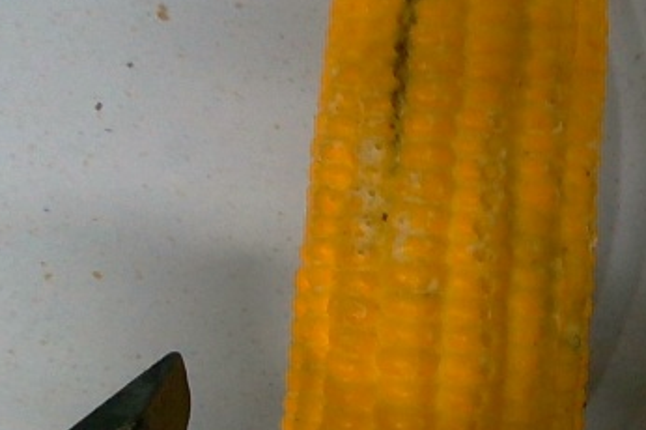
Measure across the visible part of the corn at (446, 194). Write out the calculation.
Actual size: about 4.3 cm
Edge pixels: (311, 185), (594, 205)
Size in the image = sqrt((594 - 311)^2 + (205 - 185)^2) = 284 px
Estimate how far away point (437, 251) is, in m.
0.103
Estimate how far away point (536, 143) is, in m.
0.107
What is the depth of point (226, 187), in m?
0.146
